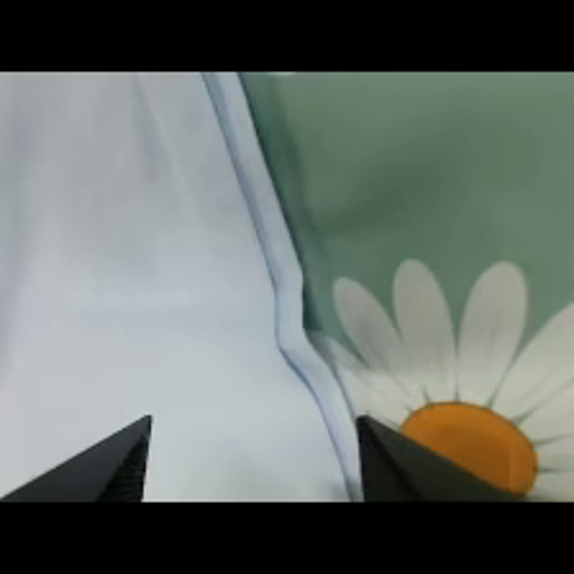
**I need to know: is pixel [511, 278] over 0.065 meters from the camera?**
yep

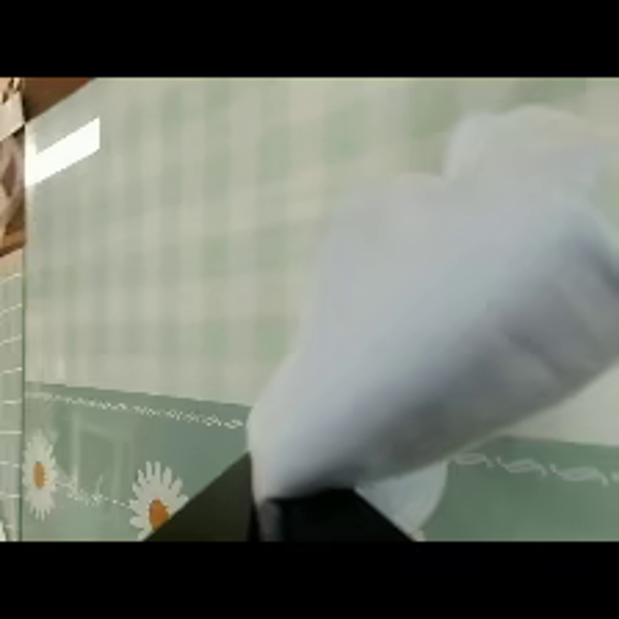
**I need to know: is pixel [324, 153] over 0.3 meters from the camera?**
yep

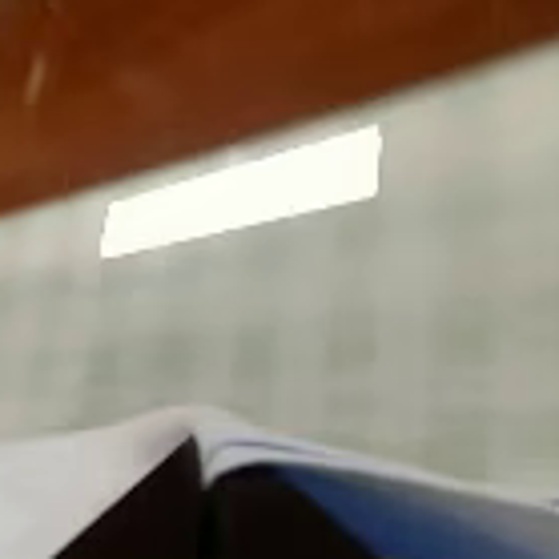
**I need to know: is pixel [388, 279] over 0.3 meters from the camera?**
yep

